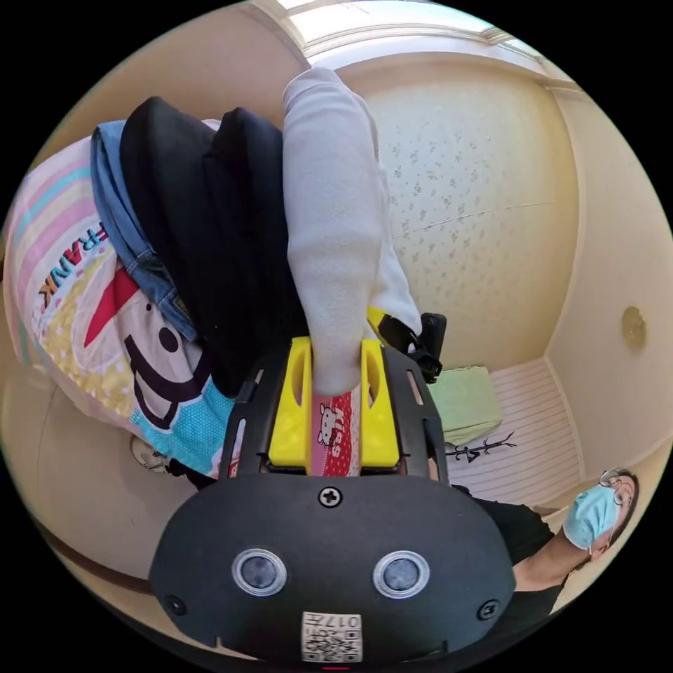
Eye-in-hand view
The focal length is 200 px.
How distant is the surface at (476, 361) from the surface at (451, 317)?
Around 105 cm

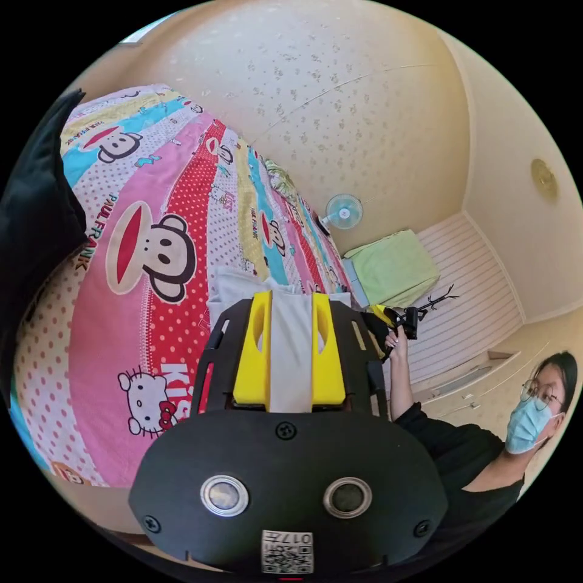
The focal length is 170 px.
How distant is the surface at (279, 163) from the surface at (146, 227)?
Around 133 cm

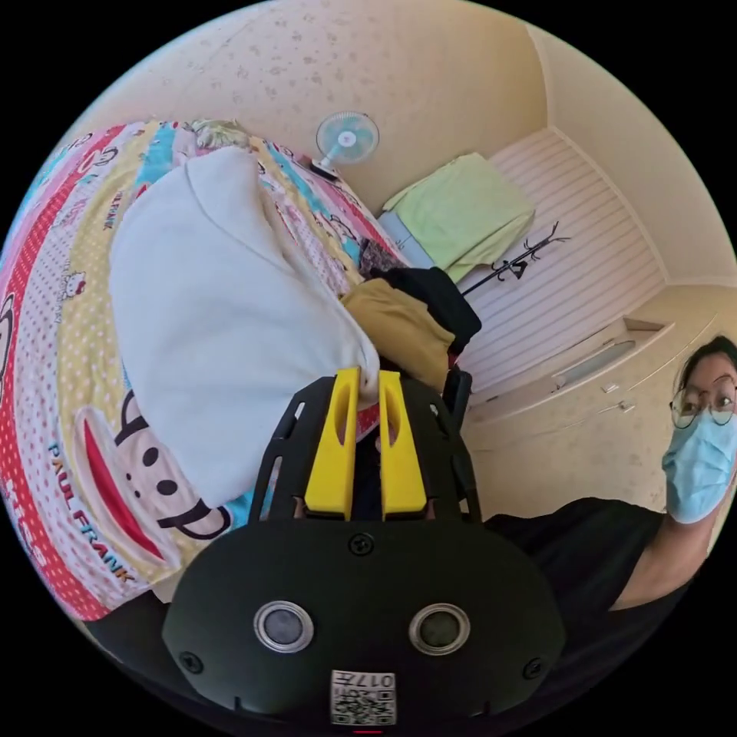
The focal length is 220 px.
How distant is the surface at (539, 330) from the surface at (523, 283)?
Around 52 cm

